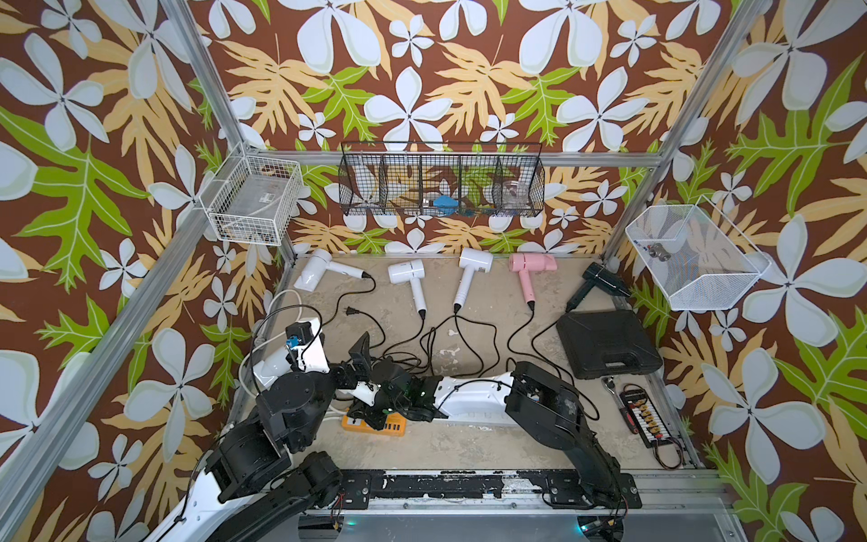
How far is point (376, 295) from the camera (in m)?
1.123
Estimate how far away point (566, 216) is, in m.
1.143
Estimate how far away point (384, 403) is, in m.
0.737
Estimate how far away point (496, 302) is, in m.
1.097
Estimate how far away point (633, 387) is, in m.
0.903
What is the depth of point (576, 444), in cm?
52.0
